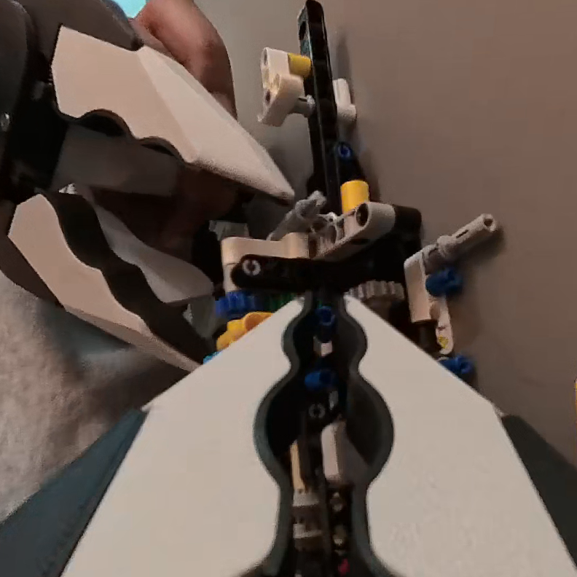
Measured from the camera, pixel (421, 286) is 16.0cm away.
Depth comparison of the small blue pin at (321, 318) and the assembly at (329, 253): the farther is the assembly.
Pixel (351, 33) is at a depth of 23.0cm.
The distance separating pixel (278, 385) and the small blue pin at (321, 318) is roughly 3.8cm.
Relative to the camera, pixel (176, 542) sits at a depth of 7.1cm.
